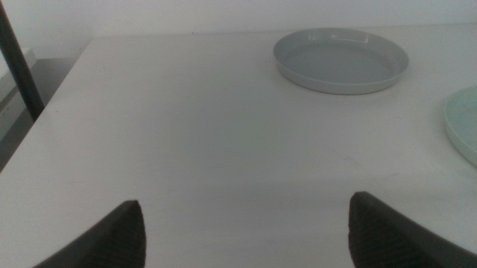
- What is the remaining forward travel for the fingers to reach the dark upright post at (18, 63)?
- 10.8 inches
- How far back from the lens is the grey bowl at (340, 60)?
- 19.7 inches
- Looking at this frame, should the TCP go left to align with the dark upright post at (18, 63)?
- yes
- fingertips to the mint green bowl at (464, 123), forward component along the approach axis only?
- 9.9 inches
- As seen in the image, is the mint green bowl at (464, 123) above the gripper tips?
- yes
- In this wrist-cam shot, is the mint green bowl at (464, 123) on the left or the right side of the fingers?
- right
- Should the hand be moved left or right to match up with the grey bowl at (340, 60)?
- right
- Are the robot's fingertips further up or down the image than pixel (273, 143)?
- down
